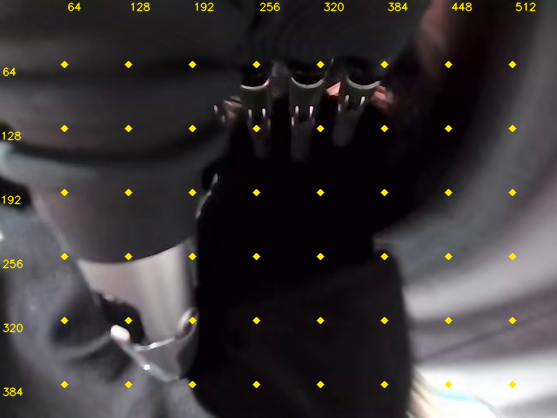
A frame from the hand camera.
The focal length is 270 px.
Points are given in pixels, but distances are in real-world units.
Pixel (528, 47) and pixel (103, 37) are 0.146 m apart.
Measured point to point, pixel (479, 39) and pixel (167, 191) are 0.140 m apart.
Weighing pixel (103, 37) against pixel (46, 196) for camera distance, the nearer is pixel (103, 37).
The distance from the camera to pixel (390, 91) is 0.141 m.
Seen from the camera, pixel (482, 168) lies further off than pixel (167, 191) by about 0.059 m.
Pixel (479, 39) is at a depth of 0.113 m.
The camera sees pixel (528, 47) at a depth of 0.103 m.
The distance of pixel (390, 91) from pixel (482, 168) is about 0.057 m.
